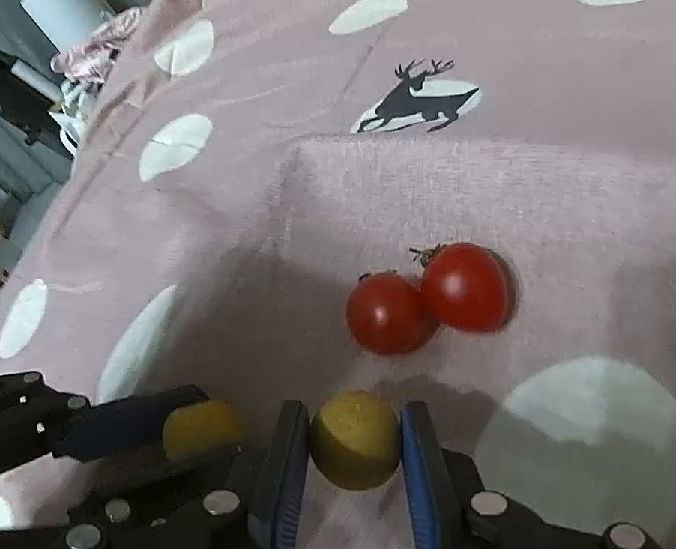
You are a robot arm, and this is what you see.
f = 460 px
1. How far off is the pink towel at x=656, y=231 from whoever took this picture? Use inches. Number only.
4.7
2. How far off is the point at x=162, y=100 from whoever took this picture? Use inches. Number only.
15.9
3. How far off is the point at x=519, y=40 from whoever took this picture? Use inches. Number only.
9.2
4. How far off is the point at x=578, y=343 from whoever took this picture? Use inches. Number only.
5.2
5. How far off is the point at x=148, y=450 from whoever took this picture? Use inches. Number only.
6.3
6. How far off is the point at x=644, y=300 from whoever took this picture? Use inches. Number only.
4.8
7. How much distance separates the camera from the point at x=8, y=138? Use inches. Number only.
61.8
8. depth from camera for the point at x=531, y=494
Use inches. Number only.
4.5
